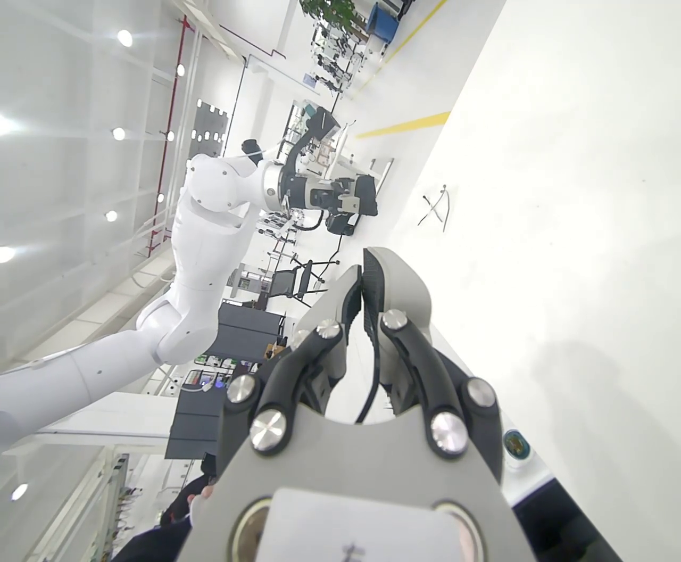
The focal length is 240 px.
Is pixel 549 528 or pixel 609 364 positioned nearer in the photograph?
pixel 609 364

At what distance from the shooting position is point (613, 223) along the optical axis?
19.8 cm

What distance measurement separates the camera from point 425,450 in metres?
0.057

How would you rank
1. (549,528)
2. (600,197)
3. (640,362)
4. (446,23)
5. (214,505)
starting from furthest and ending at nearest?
(446,23)
(549,528)
(600,197)
(640,362)
(214,505)

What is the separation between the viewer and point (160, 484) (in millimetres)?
4659

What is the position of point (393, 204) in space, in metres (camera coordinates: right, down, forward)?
(0.313, -0.559, 2.282)

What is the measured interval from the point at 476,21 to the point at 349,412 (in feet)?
10.829

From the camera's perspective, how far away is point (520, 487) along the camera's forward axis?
0.444 metres

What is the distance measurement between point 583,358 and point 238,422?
0.247 meters

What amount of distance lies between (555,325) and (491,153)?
0.261 meters

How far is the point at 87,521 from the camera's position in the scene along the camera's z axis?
3982mm

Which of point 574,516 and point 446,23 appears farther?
point 446,23

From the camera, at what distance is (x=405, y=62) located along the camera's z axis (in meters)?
3.302

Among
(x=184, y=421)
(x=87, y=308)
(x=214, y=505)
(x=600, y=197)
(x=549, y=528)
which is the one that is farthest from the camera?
(x=87, y=308)

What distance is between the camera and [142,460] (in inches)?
184.53

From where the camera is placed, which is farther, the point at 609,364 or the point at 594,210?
the point at 594,210

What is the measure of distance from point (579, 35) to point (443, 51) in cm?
275.1

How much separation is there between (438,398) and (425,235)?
398mm

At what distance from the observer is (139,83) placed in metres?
5.110

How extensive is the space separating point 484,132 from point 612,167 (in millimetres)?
212

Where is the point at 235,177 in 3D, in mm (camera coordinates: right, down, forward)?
(-184, -125, 347)

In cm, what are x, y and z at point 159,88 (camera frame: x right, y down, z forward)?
(-474.7, -410.6, 558.9)

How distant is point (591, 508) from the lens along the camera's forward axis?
0.523 feet
